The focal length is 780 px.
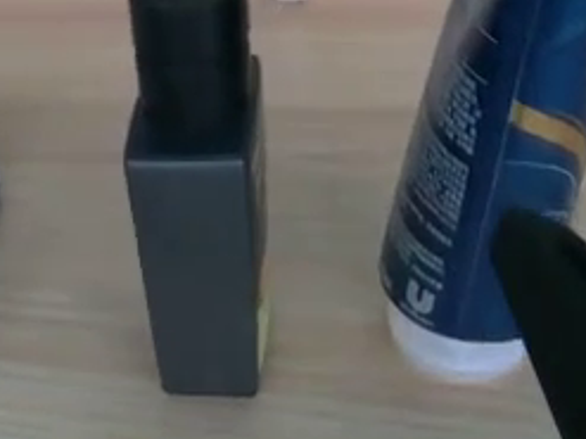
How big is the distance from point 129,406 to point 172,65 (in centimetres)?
13.4

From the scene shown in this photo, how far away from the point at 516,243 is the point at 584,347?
0.022 m

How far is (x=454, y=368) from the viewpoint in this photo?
10.74 inches

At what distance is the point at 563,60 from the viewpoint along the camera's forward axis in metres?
0.184

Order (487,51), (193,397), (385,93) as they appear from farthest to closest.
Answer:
1. (385,93)
2. (193,397)
3. (487,51)

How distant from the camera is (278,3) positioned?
49.2 cm

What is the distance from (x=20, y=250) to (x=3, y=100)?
0.415ft

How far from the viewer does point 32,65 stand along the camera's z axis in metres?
0.446

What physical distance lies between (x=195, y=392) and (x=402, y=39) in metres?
0.258

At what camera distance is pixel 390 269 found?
26.3 centimetres

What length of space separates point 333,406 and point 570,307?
17.4cm

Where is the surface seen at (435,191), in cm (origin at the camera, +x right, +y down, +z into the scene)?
(3.8, -0.7, 22.9)

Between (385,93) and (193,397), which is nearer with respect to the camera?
(193,397)

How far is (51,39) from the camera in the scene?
0.468 m

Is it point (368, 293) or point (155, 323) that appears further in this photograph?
point (368, 293)

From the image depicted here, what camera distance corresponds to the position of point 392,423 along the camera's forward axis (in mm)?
270

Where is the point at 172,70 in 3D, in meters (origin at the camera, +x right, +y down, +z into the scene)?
(-0.032, -0.039, 0.202)

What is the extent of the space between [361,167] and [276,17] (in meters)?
0.152

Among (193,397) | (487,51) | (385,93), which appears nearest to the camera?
(487,51)

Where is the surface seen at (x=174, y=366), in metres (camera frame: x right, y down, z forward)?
(-0.041, 0.051, 0.260)

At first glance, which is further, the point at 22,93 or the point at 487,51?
the point at 22,93

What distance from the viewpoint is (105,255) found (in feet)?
1.085

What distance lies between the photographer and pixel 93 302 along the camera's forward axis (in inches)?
12.21
